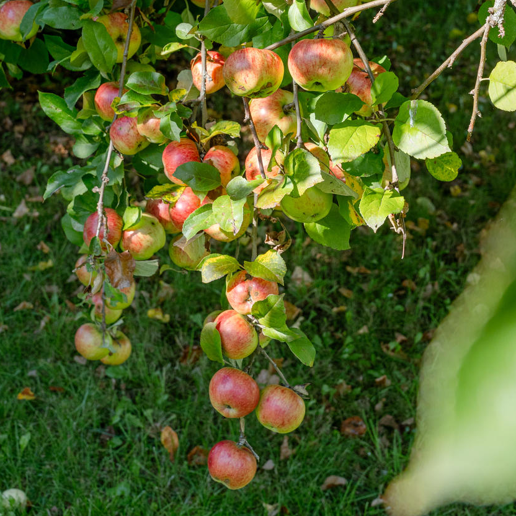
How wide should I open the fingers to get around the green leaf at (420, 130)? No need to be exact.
about 5 cm
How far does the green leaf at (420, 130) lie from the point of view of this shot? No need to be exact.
about 100 cm
